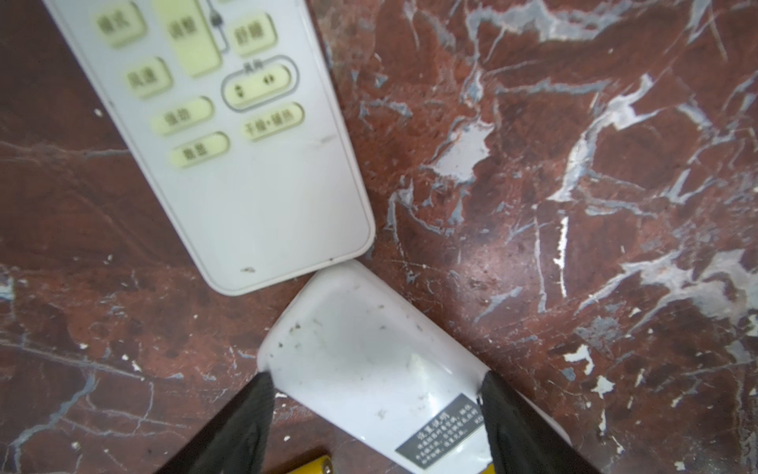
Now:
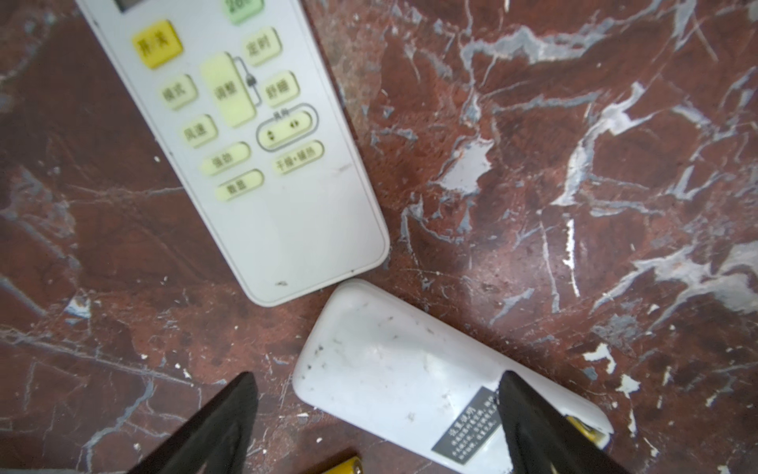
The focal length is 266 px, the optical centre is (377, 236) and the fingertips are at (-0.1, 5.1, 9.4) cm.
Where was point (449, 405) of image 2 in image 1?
[423, 408]
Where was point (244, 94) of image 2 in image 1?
[207, 35]
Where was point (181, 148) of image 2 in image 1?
[124, 97]
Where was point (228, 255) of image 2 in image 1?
[184, 233]
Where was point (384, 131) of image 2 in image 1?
[375, 103]
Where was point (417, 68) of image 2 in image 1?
[416, 33]
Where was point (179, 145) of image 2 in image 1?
[122, 94]
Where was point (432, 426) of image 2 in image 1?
[401, 426]
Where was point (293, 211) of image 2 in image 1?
[265, 186]
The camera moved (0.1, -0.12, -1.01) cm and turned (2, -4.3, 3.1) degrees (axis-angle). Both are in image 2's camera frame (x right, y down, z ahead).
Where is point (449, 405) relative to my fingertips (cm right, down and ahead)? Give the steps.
Match in image 1: (423, 408)
Lens distortion: small
Without the rotation = (423, 408) rotated by (-2, 4.3, -3.1) degrees = (455, 421)
Disparity in y = 421 - 405 = 16 px
Pixels from centre = 421 - 236 = 185 px
Depth = (focal length * move down - pixels from centre * move ahead) / disparity = (266 * (-0.12) - 185 * (-1.01)) / 16 = (-31.92 - (-186.85)) / 16 = 154.93 / 16 = 9.7 cm
Right of the camera ~ 2.6 cm
Down from the camera ~ 5.8 cm
Offset = (right, down, depth) - fingertips = (2.6, 5.8, 9.7) - (-0.1, 5.1, 9.4) = (2.7, 0.7, 0.3) cm
Between the fingers? maybe
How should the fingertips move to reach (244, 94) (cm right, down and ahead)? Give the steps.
Match in image 1: (207, 35)
Lens distortion: small
Without the rotation = (207, 35) rotated by (-2, 4.3, -3.1) degrees = (228, 66)
Disparity in y = 66 - 94 = -28 px
Pixels from centre = 66 - 236 = -170 px
Depth = (focal length * move down - pixels from centre * move ahead) / disparity = (266 * (-0.12) - (-170) * (-1.01)) / (-28) = (-31.92 - 171.7) / (-28) = -203.62 / (-28) = 7.3 cm
Right of the camera ~ -3.6 cm
Down from the camera ~ -3.6 cm
Offset = (right, down, depth) - fingertips = (-3.6, -3.6, 7.3) - (-0.1, 5.1, 9.4) = (-3.5, -8.7, -2.1) cm
Between the fingers? no
